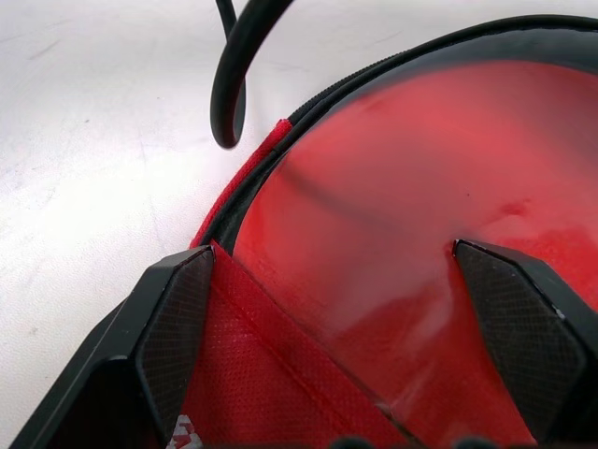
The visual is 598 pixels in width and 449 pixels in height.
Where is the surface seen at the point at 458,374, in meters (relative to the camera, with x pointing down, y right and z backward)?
(0.036, 0.039, -0.087)

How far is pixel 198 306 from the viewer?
8.5 centimetres

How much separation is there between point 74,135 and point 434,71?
0.133m

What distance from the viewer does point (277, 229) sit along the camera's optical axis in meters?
0.102

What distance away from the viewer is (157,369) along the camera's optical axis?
0.216ft

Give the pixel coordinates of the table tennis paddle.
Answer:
(403, 178)

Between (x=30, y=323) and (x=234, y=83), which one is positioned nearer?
(x=234, y=83)

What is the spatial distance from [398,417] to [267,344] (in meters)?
0.035

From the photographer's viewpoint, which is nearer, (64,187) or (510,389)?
(510,389)

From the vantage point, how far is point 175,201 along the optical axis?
0.125 metres

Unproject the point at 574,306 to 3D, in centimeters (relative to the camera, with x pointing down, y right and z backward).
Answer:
(1.4, 5.0, -6.4)

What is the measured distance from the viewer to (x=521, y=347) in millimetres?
74

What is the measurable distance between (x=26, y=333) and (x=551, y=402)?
0.425ft

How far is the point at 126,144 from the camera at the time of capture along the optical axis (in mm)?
137

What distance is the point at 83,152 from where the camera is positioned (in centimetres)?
13.6

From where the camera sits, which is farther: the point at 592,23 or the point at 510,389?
the point at 592,23

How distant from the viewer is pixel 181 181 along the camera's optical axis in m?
0.128

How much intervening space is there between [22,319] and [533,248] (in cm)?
14.9
